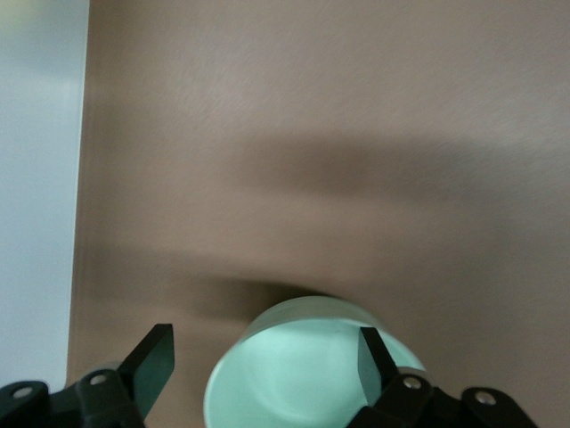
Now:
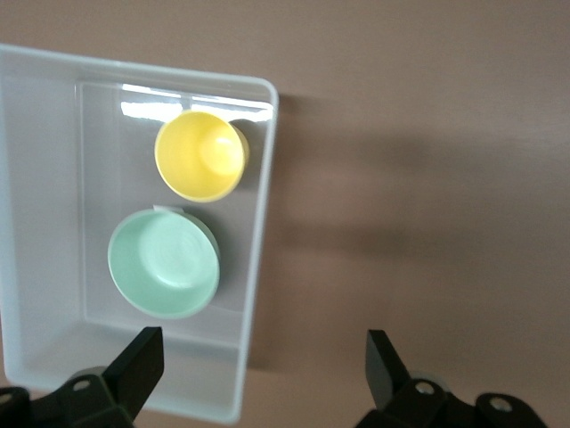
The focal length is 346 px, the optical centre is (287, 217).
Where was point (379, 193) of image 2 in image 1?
[313, 70]
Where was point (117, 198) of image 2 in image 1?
out of view
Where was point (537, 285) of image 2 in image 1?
out of view
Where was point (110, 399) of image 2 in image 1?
on the gripper
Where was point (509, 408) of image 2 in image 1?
on the gripper
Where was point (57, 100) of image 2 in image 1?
out of view
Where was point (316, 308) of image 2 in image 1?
[194, 303]
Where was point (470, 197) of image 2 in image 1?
[496, 87]
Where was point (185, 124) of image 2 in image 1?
out of view
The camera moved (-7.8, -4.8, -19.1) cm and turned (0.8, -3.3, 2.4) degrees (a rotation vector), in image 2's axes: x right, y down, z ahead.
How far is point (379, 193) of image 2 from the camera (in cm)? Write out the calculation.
Match in image 1: (313, 70)
Lens distortion: small
Corrected for the turn = (313, 70) rotated by (-0.8, 3.3, -2.4) degrees = (327, 74)
Disparity in y = 74 − 193 = -119 px
Pixels from centre = 74 − 217 = -143 px
Depth = (focal length × move down − pixels from centre × move ahead) ÷ disparity = (346 × (-4.8) − (-143) × (-19.1)) ÷ (-119) = (-1660.8 − 2731.3) ÷ (-119) = -4392.1 ÷ (-119) = 36.9 cm
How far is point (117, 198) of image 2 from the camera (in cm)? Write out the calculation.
Match in image 1: out of view, so can't triangulate
Estimated depth ≈ 39.8 cm
